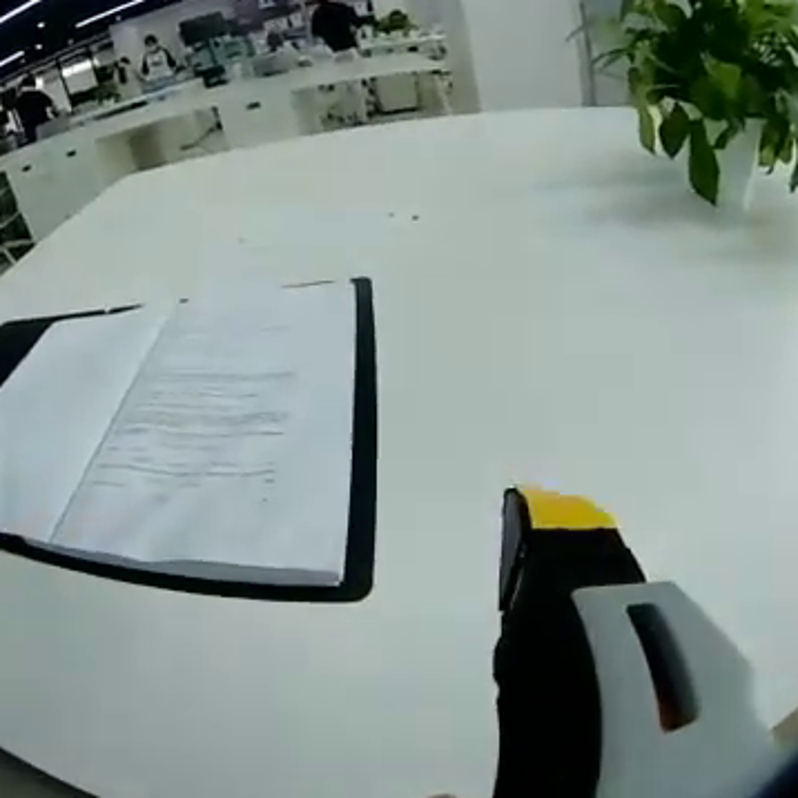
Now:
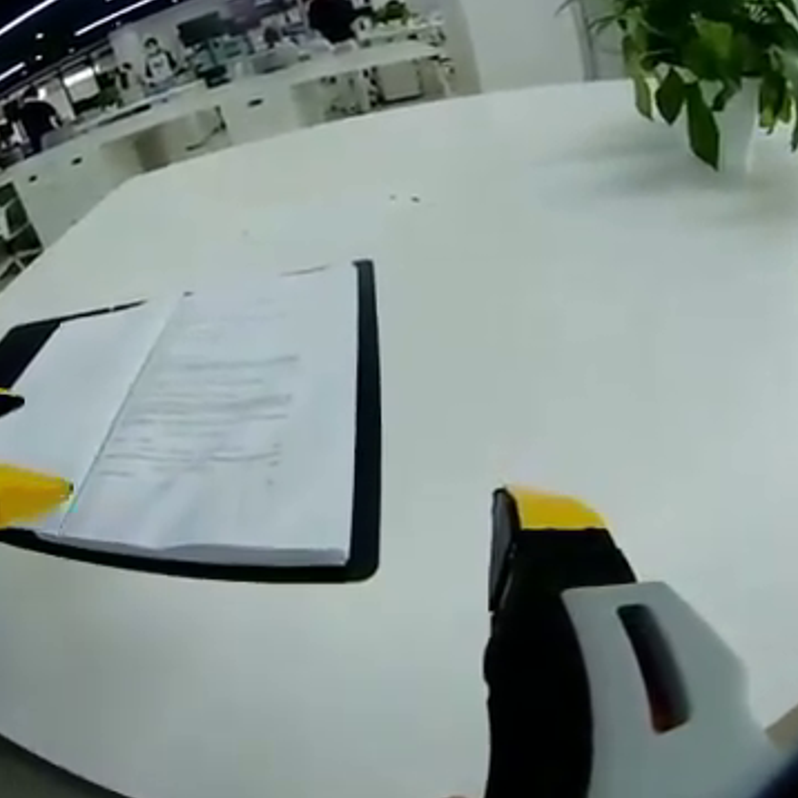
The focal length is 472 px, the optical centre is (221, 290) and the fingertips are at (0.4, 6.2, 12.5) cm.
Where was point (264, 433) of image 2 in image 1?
[259, 449]
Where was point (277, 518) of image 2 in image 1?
[272, 536]
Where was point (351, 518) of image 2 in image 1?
[345, 538]
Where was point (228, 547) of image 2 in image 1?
[222, 563]
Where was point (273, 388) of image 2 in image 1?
[269, 404]
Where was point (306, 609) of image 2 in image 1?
[300, 625]
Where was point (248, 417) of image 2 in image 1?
[244, 433]
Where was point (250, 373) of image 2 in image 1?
[247, 387]
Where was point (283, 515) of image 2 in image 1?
[278, 534]
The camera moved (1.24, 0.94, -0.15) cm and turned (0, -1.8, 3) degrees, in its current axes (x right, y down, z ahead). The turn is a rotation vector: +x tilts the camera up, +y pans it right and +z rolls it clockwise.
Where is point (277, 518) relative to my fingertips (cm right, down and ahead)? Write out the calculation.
Match in image 1: (272, 536)
Lens distortion: too large to triangulate
Depth ~ 23.3 cm
Right of the camera ~ 3.0 cm
Down from the camera ~ 12.3 cm
Offset = (right, down, depth) - fingertips = (3.0, 12.3, 23.3) - (0.4, 6.2, 12.5) = (2.6, 6.1, 10.8) cm
Is that point where the fingertips would close? no
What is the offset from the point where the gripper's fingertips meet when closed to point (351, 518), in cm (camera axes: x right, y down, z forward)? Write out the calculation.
Match in image 1: (345, 538)
Lens distortion: too large to triangulate
Depth ~ 22.0 cm
Right of the camera ~ 6.8 cm
Down from the camera ~ 11.9 cm
Offset = (right, down, depth) - fingertips = (6.8, 11.9, 22.0) - (0.4, 6.2, 12.5) = (6.4, 5.7, 9.5) cm
Is that point where the fingertips would close? no
